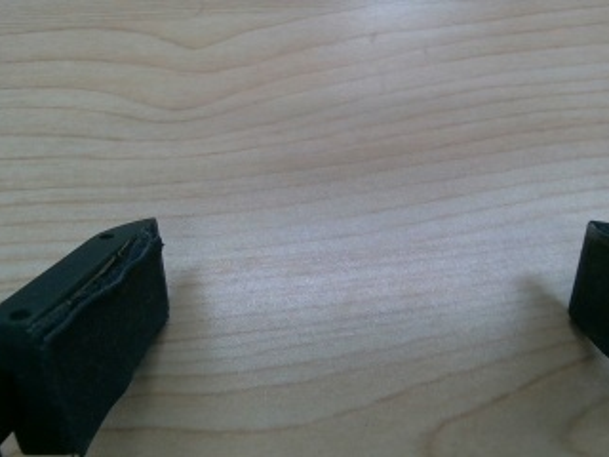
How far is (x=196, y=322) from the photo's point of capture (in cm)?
9.6

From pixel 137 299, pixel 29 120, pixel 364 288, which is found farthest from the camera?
pixel 29 120

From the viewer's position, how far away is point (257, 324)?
95 millimetres

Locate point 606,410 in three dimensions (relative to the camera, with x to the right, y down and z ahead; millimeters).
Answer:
(64, 39, 84)

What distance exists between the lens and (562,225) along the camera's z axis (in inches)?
3.97

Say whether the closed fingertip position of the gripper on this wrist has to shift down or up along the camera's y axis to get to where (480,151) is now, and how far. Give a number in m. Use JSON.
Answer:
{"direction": "up", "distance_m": 0.023}

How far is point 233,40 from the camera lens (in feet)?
0.431

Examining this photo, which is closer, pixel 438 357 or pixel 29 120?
pixel 438 357

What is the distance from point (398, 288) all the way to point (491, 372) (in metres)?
0.027

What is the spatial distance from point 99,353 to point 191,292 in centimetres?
3.4

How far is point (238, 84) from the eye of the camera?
124 millimetres

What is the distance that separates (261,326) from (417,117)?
0.235 feet

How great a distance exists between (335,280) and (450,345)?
0.030 metres

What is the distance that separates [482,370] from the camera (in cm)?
8.8

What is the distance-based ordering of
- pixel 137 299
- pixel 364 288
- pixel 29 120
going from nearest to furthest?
pixel 137 299
pixel 364 288
pixel 29 120

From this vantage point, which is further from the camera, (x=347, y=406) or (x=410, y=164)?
(x=410, y=164)

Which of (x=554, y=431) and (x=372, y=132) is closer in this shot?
(x=554, y=431)

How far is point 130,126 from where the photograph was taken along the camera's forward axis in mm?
120

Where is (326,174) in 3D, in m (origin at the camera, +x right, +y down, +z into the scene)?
(0.006, -0.014, 0.110)

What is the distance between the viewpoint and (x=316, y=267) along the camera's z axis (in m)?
0.100

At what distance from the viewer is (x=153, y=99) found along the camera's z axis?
0.123 metres

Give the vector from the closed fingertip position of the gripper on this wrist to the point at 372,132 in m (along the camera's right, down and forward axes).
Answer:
(0.003, -0.029, 0.004)

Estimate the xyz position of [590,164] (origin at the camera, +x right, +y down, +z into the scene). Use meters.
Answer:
(0.078, -0.017, 0.107)

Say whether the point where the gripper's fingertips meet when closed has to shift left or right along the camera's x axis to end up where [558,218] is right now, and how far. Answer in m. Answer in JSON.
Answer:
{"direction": "right", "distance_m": 0.049}

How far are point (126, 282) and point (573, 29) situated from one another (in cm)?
14.8

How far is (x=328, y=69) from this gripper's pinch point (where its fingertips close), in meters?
0.053

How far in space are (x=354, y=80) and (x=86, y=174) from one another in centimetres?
8.0
